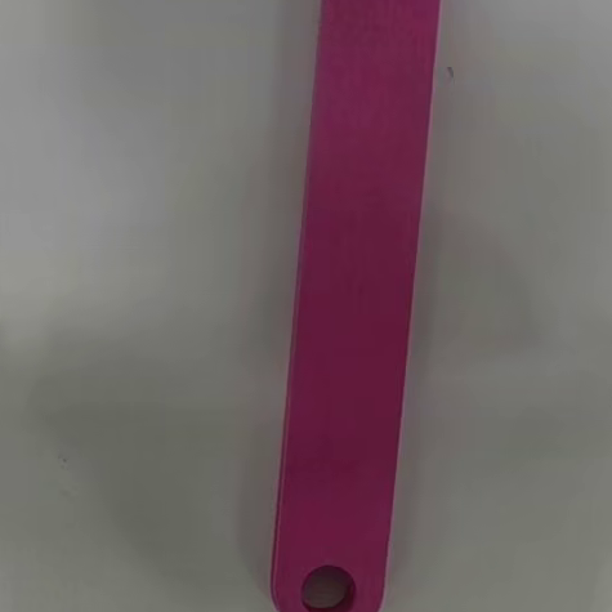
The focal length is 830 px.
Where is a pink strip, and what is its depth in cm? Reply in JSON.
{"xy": [353, 494], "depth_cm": 13.5}
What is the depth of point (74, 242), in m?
0.142
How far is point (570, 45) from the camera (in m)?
0.141
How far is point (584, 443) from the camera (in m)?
0.144
